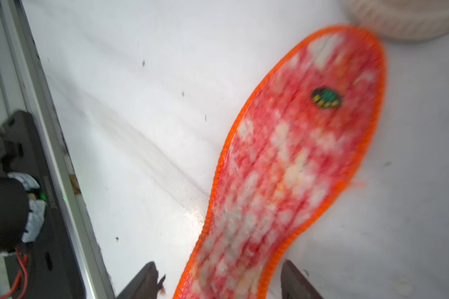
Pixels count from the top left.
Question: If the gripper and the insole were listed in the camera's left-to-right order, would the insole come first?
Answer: no

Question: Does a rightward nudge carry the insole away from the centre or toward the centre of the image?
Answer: away from the centre

